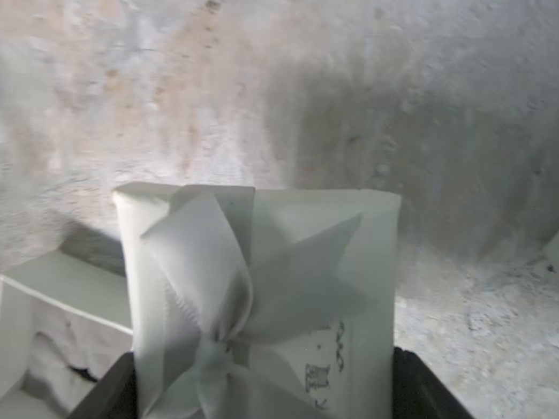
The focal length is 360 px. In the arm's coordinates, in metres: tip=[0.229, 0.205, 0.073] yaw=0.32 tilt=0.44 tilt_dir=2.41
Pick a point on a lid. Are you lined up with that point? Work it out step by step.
Lid: at (262, 272)
Where the gripper would land: (264, 373)
Gap right in the picture ≈ 0.003 m
Gap up in the picture ≈ 0.032 m
Picture right, in the arm's axes = (cos(yaw), sin(yaw)) = (cos(0.32), sin(0.32)) = (0.949, 0.315)
Picture up, in the arm's axes = (-sin(yaw), cos(yaw)) = (-0.315, 0.949)
Move = gap right × picture right + gap up × picture up = 0.003 × (0.949, 0.315) + 0.032 × (-0.315, 0.949) = (-0.007, 0.031) m
New position = tip + move = (0.229, 0.205) + (-0.007, 0.031) = (0.222, 0.236) m
Distance to move = √((-0.007)² + 0.031²) = 0.032 m
Lined up (within 0.02 m)? 0.032 ≥ 0.02, so no
